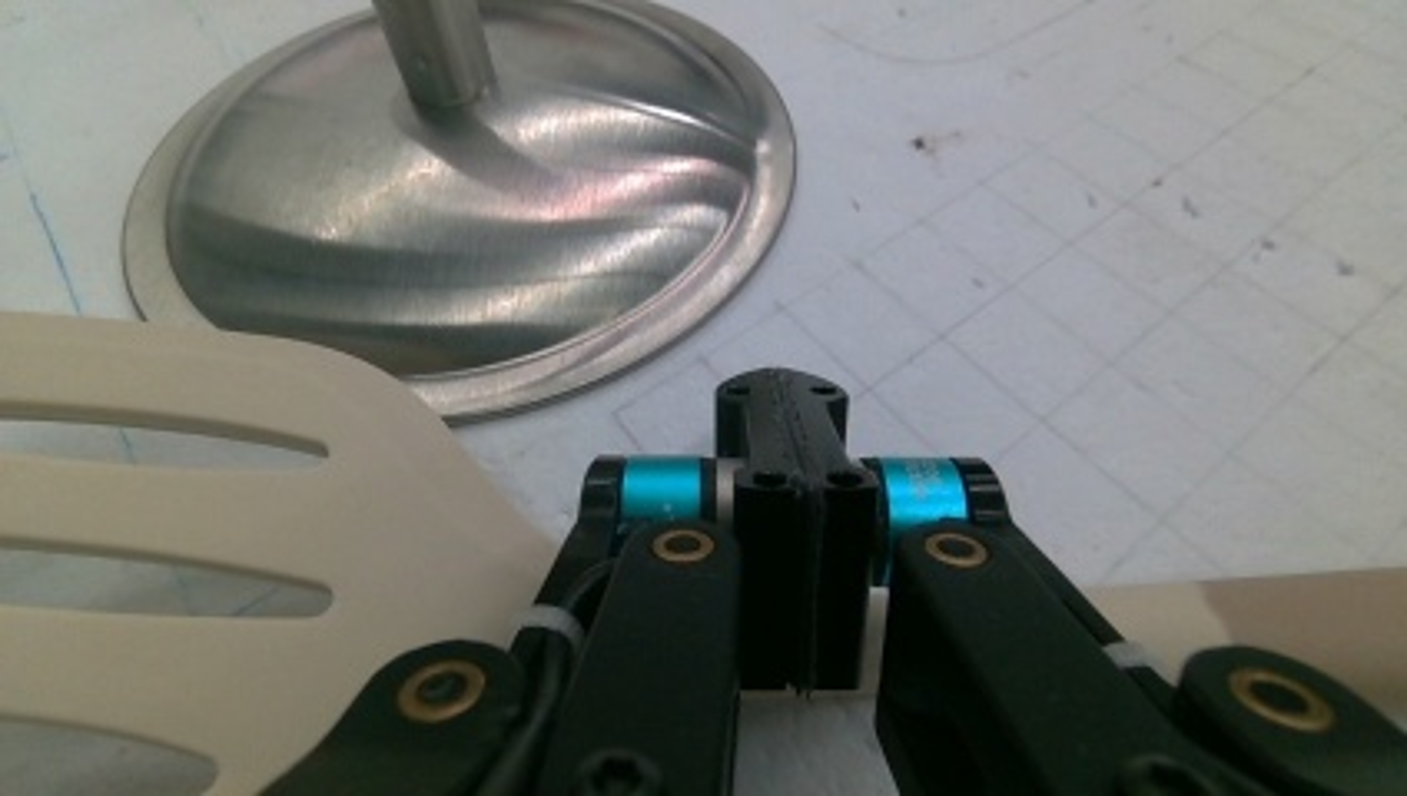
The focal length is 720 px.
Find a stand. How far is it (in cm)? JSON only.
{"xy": [472, 200], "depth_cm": 14.7}
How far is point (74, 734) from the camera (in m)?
0.100
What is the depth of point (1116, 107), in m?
0.175
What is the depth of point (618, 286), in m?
0.140
